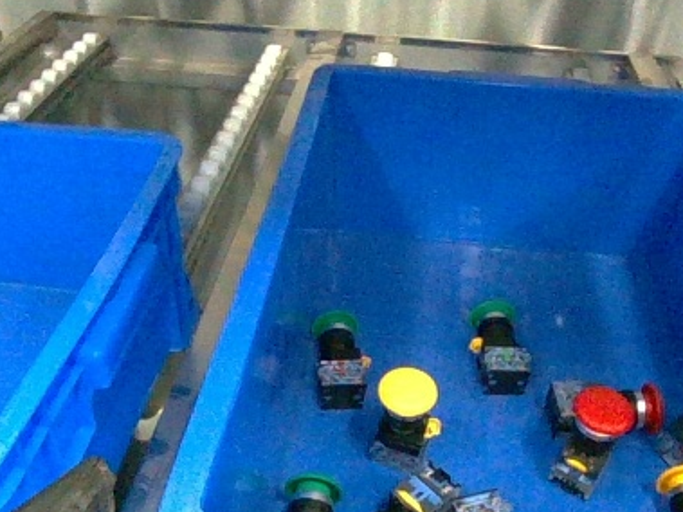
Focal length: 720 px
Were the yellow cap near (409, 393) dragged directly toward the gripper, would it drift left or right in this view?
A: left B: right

A: left

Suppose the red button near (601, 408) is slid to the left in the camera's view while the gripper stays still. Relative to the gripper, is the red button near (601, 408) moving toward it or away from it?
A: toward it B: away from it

A: toward it

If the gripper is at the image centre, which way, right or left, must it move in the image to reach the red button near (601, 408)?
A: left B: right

B: right

